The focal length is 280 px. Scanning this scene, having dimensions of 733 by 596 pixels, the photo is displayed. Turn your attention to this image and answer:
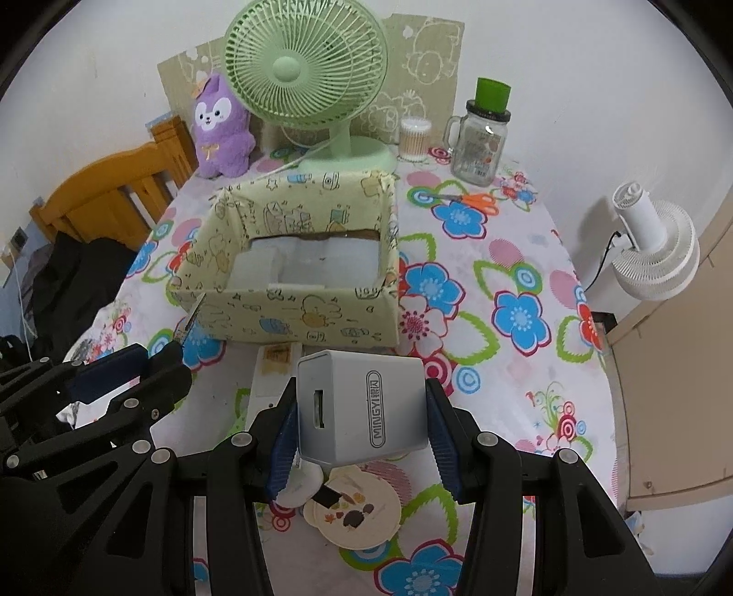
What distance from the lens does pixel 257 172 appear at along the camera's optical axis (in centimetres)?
46.3

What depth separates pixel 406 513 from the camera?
19.9 centimetres

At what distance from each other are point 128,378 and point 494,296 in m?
0.348

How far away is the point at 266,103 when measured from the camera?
10.67 inches

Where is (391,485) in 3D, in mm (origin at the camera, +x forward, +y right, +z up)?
(212, 23, -148)

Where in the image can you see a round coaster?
(353, 507)

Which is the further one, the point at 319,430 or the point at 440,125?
the point at 440,125

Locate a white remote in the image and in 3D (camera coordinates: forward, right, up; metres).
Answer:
(275,367), at (0.245, -0.081, -0.049)

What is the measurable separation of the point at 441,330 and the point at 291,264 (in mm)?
190

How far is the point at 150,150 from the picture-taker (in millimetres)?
424

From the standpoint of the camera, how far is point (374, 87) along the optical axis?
25.5 cm

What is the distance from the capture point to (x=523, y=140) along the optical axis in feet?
1.473

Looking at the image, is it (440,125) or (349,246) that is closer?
(349,246)

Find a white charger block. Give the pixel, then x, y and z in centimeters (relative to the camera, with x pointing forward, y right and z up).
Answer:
[362, 406], at (9.2, -0.1, -3.1)

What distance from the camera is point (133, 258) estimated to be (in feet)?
2.350

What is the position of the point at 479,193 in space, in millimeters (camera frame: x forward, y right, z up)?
(412, 191, 201)

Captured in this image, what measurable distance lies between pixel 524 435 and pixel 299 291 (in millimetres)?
245

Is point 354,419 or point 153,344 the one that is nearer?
point 354,419

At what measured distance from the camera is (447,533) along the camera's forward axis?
0.609 ft

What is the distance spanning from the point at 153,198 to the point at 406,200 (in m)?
0.669

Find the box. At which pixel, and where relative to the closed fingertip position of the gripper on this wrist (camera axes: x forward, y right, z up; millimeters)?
(293, 321), offset (99, -59, 30)
